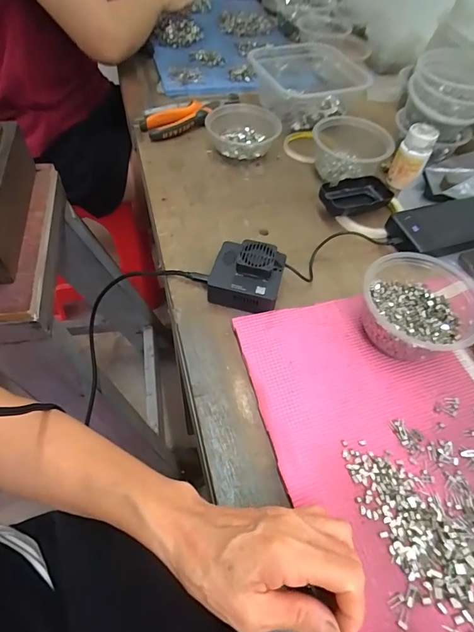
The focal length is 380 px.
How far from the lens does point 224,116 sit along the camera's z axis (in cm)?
58.8

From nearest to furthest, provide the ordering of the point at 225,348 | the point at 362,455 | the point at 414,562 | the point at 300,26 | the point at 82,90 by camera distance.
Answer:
1. the point at 414,562
2. the point at 362,455
3. the point at 225,348
4. the point at 82,90
5. the point at 300,26

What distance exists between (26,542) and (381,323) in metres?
0.436

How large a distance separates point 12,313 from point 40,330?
0.138 feet

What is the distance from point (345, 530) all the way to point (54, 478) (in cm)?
21.2

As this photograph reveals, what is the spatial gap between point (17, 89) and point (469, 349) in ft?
3.005

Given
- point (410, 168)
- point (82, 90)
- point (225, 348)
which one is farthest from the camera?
point (82, 90)

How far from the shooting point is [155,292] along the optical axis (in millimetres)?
1190

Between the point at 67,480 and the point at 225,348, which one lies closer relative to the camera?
the point at 67,480

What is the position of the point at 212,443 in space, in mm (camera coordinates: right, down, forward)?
(-23, 115, 339)

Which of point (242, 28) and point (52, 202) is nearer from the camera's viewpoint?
point (52, 202)

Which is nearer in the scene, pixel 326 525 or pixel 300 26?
pixel 326 525

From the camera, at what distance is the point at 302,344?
39.4 centimetres

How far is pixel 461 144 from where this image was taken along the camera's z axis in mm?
569

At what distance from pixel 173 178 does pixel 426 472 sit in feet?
1.588

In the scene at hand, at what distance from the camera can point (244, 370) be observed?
0.386 meters

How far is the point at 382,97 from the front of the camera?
75.3cm

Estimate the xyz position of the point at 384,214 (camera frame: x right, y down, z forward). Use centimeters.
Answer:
(21.1, -14.5, 53.9)

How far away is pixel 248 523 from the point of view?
9.50 inches

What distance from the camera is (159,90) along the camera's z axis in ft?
2.233

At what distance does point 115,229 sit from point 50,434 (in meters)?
1.069

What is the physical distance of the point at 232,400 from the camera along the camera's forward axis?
36.5 centimetres

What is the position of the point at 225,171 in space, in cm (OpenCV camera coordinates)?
(-1.8, -21.7, 56.5)
